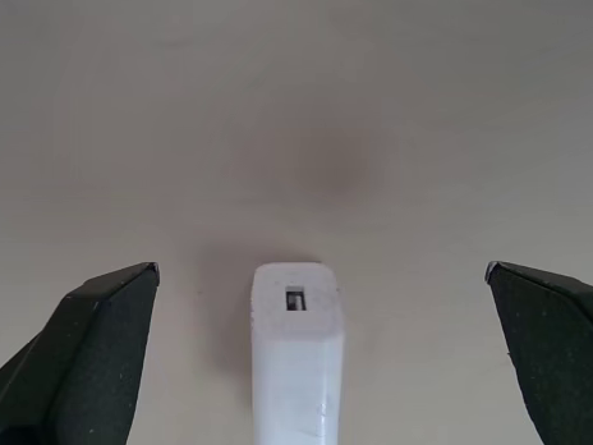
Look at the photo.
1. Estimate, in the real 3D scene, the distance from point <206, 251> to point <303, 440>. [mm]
58
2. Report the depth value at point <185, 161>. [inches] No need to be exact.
5
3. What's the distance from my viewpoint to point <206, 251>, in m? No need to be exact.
0.15
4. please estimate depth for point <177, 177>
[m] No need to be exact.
0.14
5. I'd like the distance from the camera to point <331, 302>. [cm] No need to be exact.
13
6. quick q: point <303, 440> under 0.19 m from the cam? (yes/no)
Yes.
